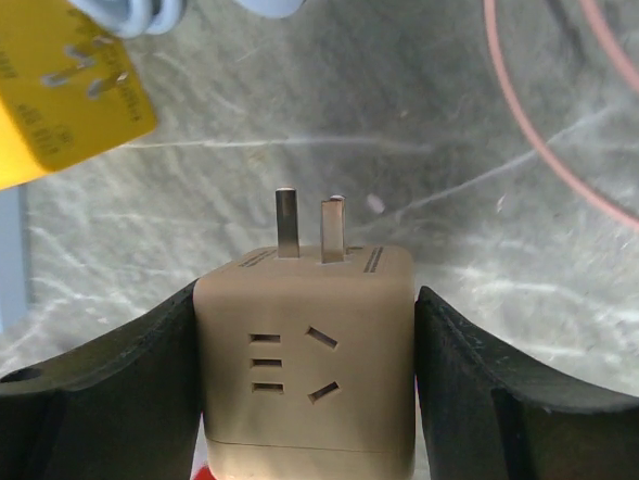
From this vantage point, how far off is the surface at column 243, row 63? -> It's roughly 178 millimeters from the lens.
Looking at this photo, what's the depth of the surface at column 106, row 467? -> Estimated at 76 millimeters.
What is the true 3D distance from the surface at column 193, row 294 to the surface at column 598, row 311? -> Estimated: 140 millimeters.
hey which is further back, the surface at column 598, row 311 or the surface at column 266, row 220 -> The surface at column 266, row 220.
